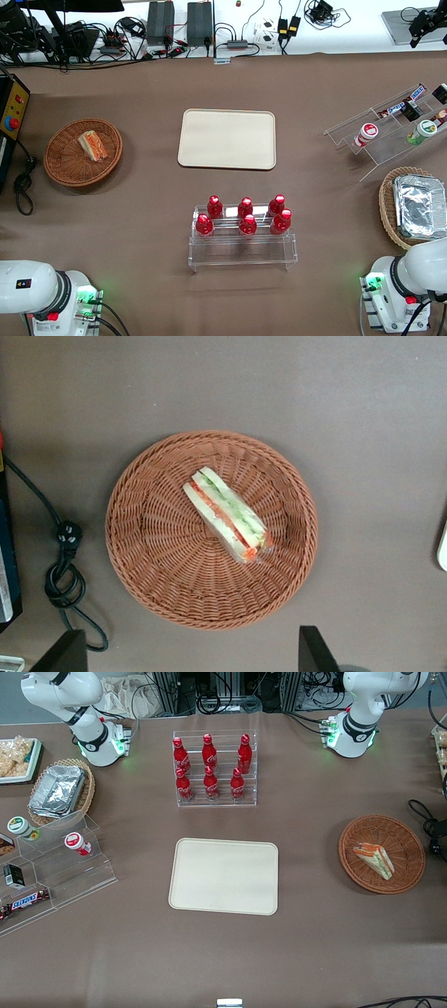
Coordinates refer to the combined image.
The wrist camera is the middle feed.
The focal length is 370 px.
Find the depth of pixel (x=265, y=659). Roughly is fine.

62 cm.

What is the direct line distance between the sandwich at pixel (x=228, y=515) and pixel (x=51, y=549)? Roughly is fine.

30 cm.

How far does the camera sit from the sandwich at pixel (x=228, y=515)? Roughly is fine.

46 cm.

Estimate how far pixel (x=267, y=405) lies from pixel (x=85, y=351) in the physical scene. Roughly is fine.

26 cm.

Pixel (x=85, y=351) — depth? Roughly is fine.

51 cm.

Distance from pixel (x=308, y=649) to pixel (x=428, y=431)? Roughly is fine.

49 cm.

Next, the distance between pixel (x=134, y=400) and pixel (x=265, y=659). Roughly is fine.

46 cm.

